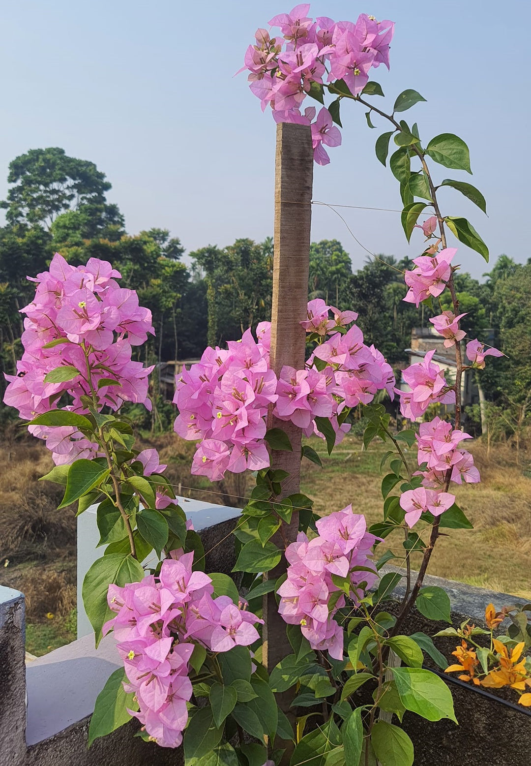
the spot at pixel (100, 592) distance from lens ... 1.0 meters.
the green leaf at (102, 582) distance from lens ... 1.0 meters.
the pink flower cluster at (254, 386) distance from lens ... 1.1 meters.
